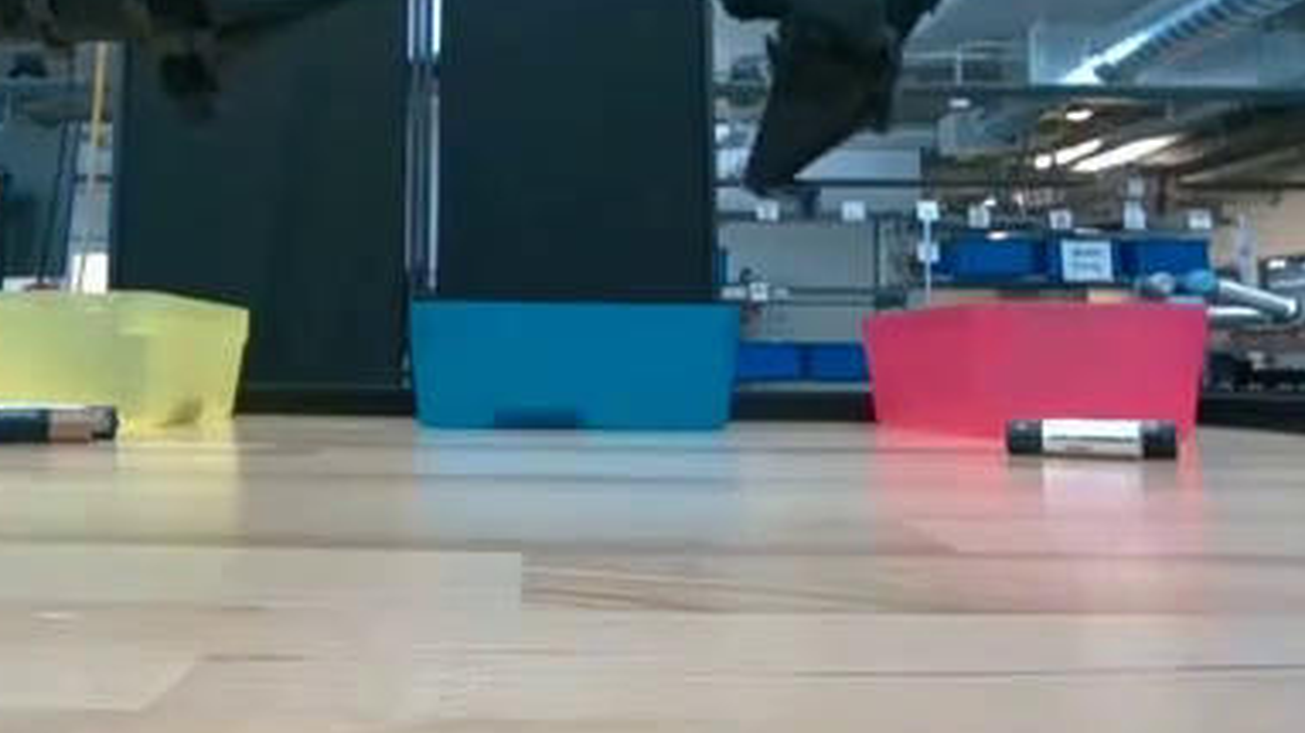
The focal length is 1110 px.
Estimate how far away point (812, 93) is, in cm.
58.8
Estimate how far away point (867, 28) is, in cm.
51.4
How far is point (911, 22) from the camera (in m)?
0.590
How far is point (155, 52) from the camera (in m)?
0.529
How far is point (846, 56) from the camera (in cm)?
56.4
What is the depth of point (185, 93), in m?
0.564
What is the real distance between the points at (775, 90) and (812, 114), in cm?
2.4
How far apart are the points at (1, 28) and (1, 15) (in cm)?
0.9
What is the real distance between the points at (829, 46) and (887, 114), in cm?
10.1
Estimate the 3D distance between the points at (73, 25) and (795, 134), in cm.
35.9
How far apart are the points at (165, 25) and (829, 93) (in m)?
0.335
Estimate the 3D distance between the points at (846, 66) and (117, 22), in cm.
35.3
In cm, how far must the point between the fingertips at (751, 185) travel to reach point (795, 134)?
3.9
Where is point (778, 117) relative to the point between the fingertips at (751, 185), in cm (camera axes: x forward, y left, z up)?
-1.7, -1.1, 3.5
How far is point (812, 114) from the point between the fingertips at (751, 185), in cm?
5.2
